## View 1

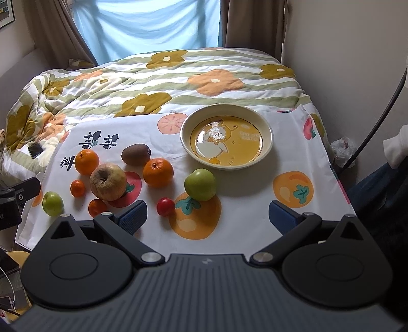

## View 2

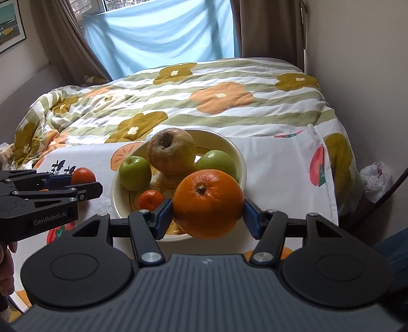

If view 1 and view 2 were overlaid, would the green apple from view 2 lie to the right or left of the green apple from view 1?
left

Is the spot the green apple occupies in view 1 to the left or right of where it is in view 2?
right

